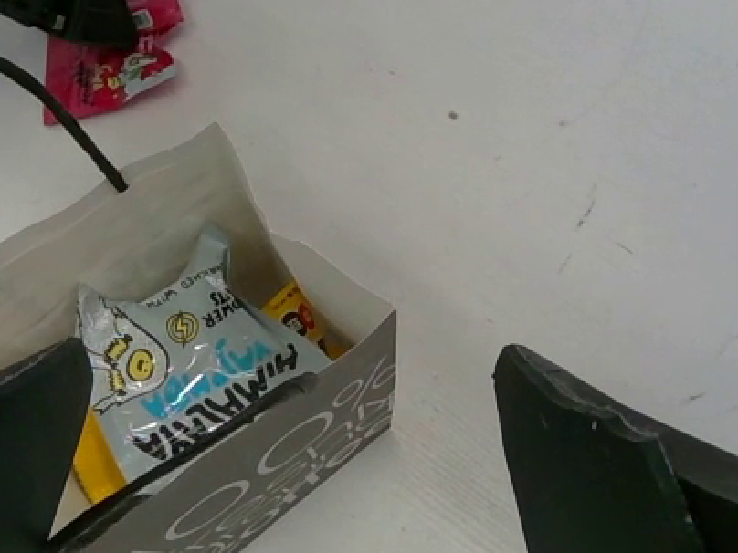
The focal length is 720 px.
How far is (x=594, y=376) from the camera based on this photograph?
1.415ft

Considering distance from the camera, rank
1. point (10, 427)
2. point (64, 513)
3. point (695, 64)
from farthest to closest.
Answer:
point (695, 64) → point (64, 513) → point (10, 427)

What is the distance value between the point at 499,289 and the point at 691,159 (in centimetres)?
15.8

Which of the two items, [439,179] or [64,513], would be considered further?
[439,179]

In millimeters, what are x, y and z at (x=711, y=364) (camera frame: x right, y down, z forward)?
(201, 52, 432)

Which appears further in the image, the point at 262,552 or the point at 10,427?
the point at 262,552

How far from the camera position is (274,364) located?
0.946 ft

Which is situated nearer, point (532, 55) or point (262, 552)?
point (262, 552)

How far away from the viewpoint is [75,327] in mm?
283

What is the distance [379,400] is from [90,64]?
34.5 cm

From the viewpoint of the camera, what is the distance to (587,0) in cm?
53.1

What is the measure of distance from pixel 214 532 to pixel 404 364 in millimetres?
168

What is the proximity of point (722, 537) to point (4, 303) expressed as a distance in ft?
0.791

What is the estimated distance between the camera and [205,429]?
0.266 m

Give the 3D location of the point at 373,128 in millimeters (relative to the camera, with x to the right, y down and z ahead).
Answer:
(3, -102, 498)

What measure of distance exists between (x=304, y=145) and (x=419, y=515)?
9.99 inches

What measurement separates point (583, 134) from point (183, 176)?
0.320 metres

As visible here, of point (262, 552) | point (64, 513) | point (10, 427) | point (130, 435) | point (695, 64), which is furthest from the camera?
point (695, 64)

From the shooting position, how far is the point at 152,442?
26.2cm

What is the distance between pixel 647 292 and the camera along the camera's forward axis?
449 mm

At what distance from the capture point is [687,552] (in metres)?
0.076

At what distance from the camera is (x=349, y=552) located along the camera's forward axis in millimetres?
398

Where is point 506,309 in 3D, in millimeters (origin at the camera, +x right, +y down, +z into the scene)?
(84, 20, 448)
